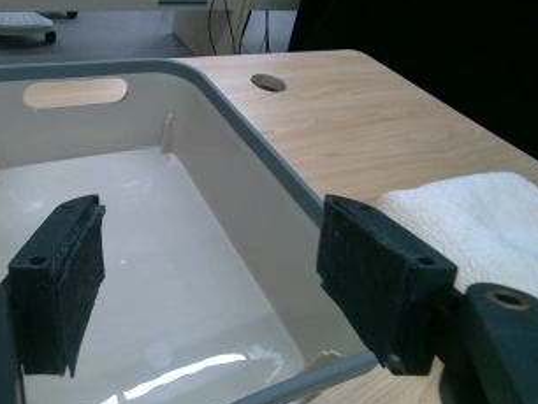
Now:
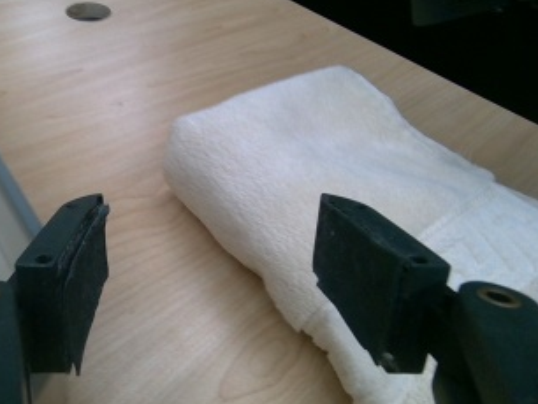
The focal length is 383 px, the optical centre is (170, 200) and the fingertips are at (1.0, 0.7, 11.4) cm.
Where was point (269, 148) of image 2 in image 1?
[471, 230]
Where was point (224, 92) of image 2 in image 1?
[389, 171]
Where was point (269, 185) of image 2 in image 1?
[476, 258]
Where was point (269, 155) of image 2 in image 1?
[472, 235]
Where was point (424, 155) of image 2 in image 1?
out of view
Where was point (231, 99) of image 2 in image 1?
[429, 184]
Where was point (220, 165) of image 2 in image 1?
[431, 236]
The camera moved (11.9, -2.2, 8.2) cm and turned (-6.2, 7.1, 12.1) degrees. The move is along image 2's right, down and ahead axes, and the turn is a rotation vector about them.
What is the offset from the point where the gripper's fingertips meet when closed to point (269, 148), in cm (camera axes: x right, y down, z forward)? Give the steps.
Same point in image 1: (471, 230)
Lens distortion: small
With the camera's turn undone = (471, 230) rotated by (6.2, -7.1, -12.1) degrees = (398, 134)
Shift in x = 398 - 269 = 129 px
Pixels from centre = 398 - 170 = 228 px
Depth = (focal length × move right - pixels from centre × move ahead) / shift = (383 × 11.9 - 228 × 8.2) / 129 = (4557.7 - 1869.6) / 129 = 2688.1 / 129 = 20.8 cm
Right of the camera = (x - centre x) × depth / focal length = (269 - 170) × 20.8 / 383 = 5.4 cm
Down from the camera = (y - centre y) × depth / focal length = (148 - 200) × 20.8 / 383 = -2.8 cm
From the fingertips = (right, down, depth) - fingertips = (5.4, -2.8, 20.8) - (1.0, 0.7, 11.4) = (4.4, -3.5, 9.4) cm
Would the fingertips close on that exact spot? no
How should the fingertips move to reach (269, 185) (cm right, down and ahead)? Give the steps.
Same point in image 1: (476, 258)
Lens distortion: small
With the camera's turn undone = (476, 258) rotated by (6.2, -7.1, -12.1) degrees = (405, 158)
Shift in x = 405 - 269 = 136 px
Pixels from centre = 405 - 170 = 235 px
Depth = (focal length × move right - pixels from centre × move ahead) / shift = (383 × 11.9 - 235 × 8.2) / 136 = (4557.7 - 1927) / 136 = 2630.7 / 136 = 19.3 cm
Right of the camera = (x - centre x) × depth / focal length = (269 - 170) × 19.3 / 383 = 5.0 cm
Down from the camera = (y - centre y) × depth / focal length = (185 - 200) × 19.3 / 383 = -0.8 cm
From the fingertips = (right, down, depth) - fingertips = (5.0, -0.8, 19.3) - (1.0, 0.7, 11.4) = (4.0, -1.5, 7.9) cm
Would the fingertips close on that exact spot? no
